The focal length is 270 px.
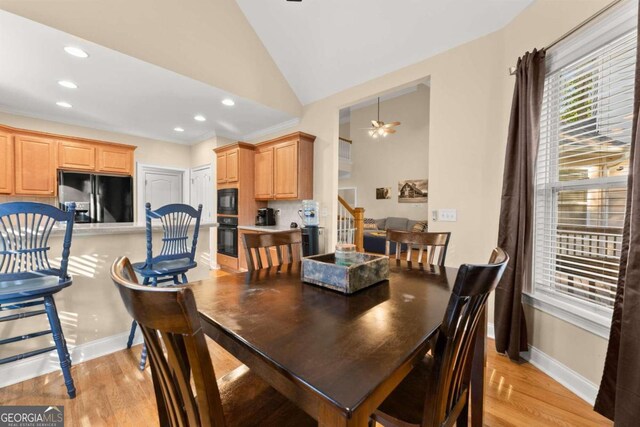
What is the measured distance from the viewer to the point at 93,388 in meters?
1.69

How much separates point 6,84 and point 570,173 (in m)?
5.87

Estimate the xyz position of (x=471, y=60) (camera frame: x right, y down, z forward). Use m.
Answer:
(1.48, -1.49, 2.59)

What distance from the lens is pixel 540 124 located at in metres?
2.12

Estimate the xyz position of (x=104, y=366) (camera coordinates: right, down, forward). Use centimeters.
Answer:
(-156, 110, 192)

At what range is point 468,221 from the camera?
8.54 feet

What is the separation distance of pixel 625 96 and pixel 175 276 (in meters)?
3.27

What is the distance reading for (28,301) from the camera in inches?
67.0

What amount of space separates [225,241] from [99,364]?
303 cm

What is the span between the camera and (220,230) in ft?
16.5

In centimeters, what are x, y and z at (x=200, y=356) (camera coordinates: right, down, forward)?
(-25, 30, 55)

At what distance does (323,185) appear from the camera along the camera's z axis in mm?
4043

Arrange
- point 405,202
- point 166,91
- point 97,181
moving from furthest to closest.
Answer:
point 405,202 > point 97,181 > point 166,91

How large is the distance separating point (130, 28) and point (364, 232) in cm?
576

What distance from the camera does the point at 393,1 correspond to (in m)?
2.64

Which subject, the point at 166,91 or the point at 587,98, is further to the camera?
the point at 166,91

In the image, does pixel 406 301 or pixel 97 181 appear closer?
pixel 406 301

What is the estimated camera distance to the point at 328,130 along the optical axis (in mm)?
3947

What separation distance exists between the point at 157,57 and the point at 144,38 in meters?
0.19

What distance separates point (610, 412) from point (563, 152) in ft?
5.41

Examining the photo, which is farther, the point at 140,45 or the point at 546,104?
the point at 140,45

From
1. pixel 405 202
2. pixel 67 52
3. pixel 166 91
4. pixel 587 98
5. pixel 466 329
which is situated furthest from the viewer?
pixel 405 202

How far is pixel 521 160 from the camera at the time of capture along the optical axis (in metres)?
2.05
